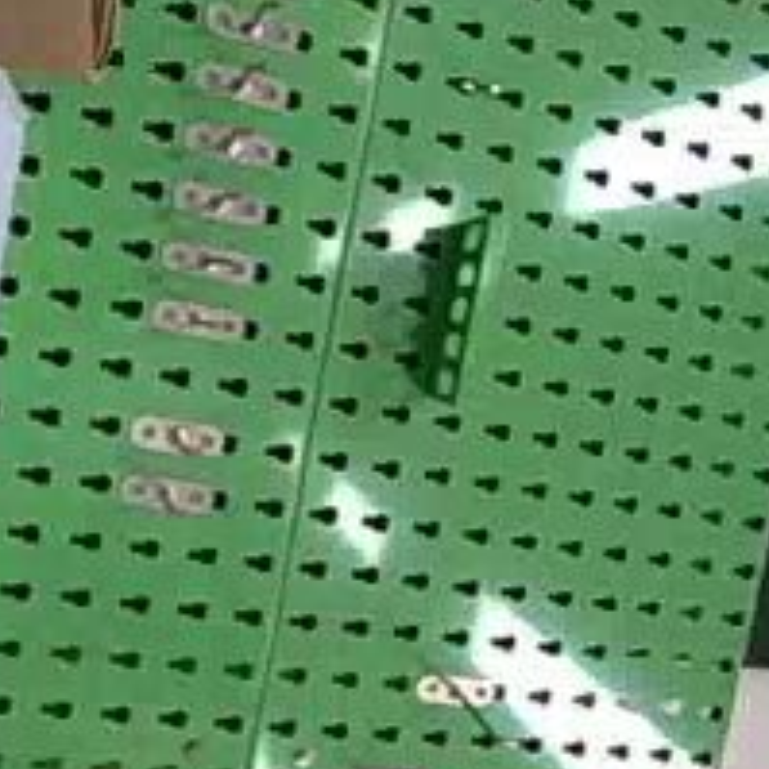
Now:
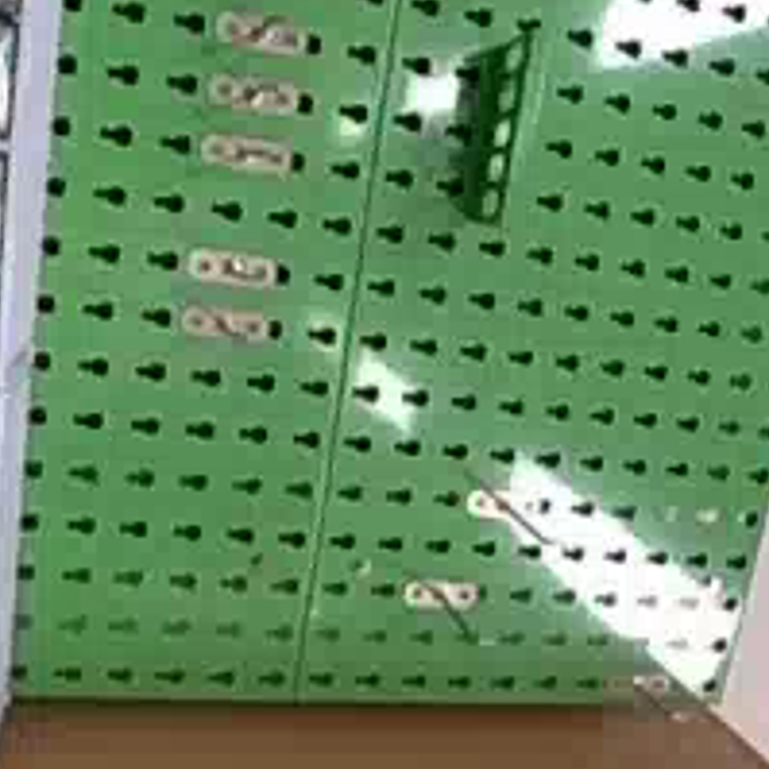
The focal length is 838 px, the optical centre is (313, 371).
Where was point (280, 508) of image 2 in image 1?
[217, 689]
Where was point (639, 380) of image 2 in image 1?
[598, 562]
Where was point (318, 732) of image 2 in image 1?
out of view
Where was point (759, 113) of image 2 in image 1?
[716, 297]
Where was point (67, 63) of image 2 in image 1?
[19, 225]
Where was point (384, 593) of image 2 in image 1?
out of view
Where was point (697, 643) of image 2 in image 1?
out of view
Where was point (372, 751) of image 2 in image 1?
out of view
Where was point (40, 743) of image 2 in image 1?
out of view
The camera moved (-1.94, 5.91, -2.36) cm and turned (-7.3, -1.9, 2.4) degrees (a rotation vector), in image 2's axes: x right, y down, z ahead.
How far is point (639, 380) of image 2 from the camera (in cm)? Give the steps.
In image 1: (598, 562)
Lens distortion: small
Without the rotation = (598, 562) rotated by (7.3, 1.9, -2.4) degrees = (629, 441)
Shift in y = 441 - 380 = 61 px
Pixels from centre = 441 - 371 = 70 px
Depth = (focal length × move down - pixels from centre × move ahead) / shift = (838 × 5.91 - 70 × (-2.36)) / 61 = (4952.58 - (-165.2)) / 61 = 5117.78 / 61 = 83.9 cm
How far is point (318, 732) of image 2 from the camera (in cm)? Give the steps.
In image 1: out of view, so can't triangulate
Depth by eye ≈ 81.2 cm
